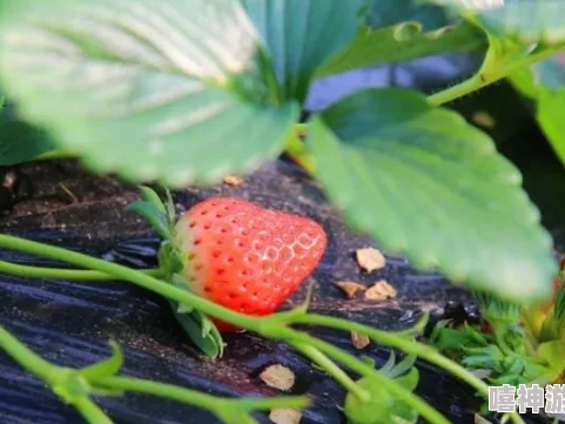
Operator: How far into the scene is the green stem at (11, 267), counting from the camera in centimetres? Reply in plain English.
Robot: The depth is 36.6 cm.
Operator: Depth reading at the strawberry at (229, 257) in centimetres? Reply in plain English.
Robot: About 39.6 cm from the camera.
Operator: In the real world, how long is the strawberry green calyx at (175, 268) in centimetres? Reply in plain English.
Robot: About 4.8 cm.
Operator: Is the strawberry green calyx at (175, 268) nearer to the camera than the large green leaf at (432, 193), or the other way round? Reply in plain English.
Robot: The large green leaf is in front.
